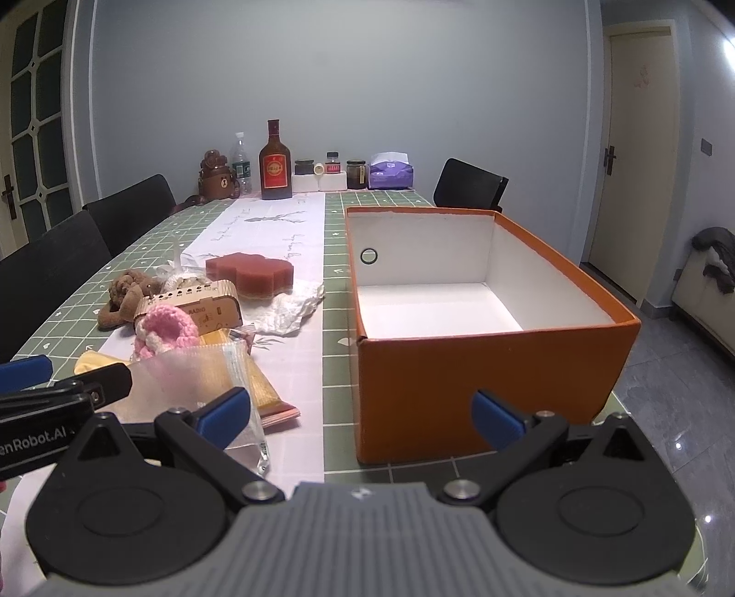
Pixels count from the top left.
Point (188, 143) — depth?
1026 mm.

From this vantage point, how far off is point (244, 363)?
247 mm.

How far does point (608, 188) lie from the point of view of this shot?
2107 mm.

